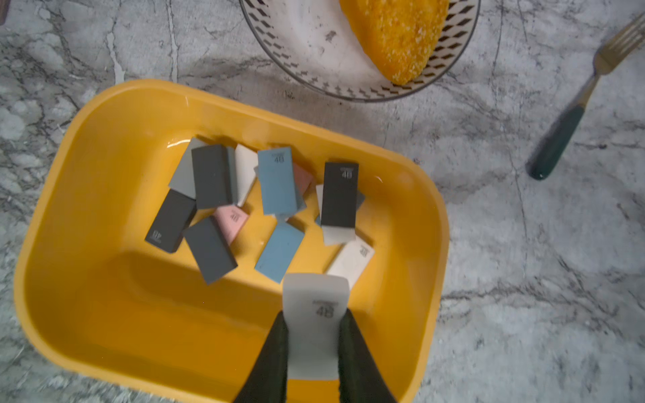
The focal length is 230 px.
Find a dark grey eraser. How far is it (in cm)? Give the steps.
Position in the image: (178, 209)
Endpoints: (157, 214), (185, 228)
Apparent size = sqrt((185 - 157)**2 + (228 - 214)**2) = 31 px
Real size ~ 2.6 cm
Depth = focal length * real size / apparent size = 230 * 2.6 / 31 = 19.3 cm
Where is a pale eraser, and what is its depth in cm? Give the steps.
Position in the image: (229, 216)
Endpoints: (214, 212), (239, 230)
Apparent size = sqrt((239 - 214)**2 + (230 - 212)**2) = 31 px
Real size ~ 2.5 cm
Depth = focal length * real size / apparent size = 230 * 2.5 / 31 = 18.5 cm
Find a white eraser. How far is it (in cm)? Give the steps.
Position in the image: (352, 259)
Endpoints: (338, 253), (364, 269)
Apparent size = sqrt((364 - 338)**2 + (269 - 253)**2) = 31 px
Real size ~ 2.6 cm
Depth = focal length * real size / apparent size = 230 * 2.6 / 31 = 19.3 cm
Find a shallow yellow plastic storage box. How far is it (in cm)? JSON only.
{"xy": [122, 314], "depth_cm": 16.2}
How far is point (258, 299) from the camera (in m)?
0.196
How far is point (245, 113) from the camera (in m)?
0.146
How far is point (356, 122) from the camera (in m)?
0.218
